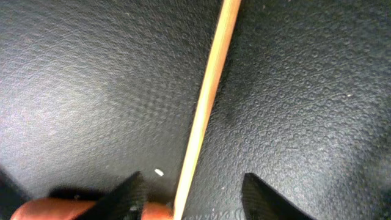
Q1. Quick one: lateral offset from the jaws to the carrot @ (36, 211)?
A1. Roughly 4.9 inches left.

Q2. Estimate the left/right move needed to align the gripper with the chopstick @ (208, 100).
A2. Close to 0.3 inches right.

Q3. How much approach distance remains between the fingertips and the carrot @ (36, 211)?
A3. About 1.4 inches along the axis.

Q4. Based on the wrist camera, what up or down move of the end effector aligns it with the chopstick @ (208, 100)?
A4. Roughly 1.2 inches up.

